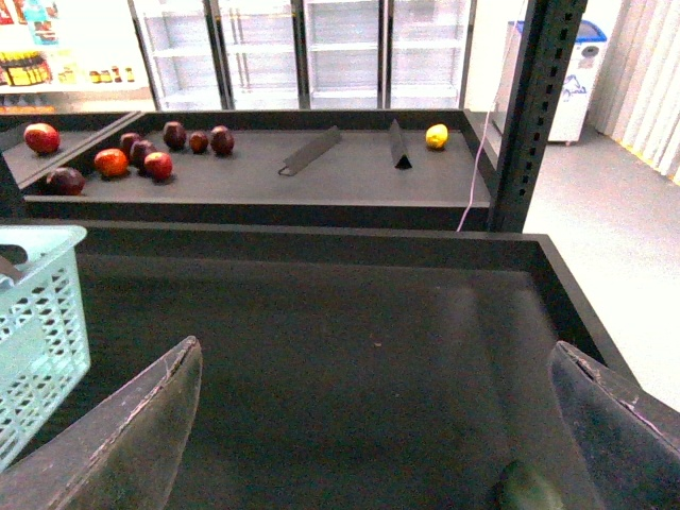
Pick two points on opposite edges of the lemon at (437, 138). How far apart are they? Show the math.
Real size ≈ 8.9 cm
Edges: (437, 123), (437, 150)
Size in the image = 150 - 123 = 27 px
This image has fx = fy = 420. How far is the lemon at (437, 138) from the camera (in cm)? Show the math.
Distance from the camera = focal length · real size / size in the image = 420 · 8.9 / 27 = 138.4 cm
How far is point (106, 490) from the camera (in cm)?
6.6
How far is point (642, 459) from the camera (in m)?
0.07
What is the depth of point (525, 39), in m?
0.63
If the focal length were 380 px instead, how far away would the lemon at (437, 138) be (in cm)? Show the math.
Distance from the camera = focal length · real size / size in the image = 380 · 8.9 / 27 = 125.3 cm
